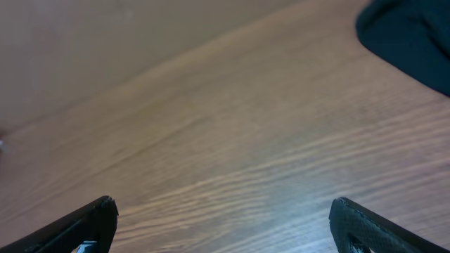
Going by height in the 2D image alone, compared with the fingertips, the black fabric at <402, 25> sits higher.
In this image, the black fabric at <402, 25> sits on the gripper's right.
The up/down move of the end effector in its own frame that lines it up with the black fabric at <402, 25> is 3 in up.
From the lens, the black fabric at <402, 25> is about 13 in away.
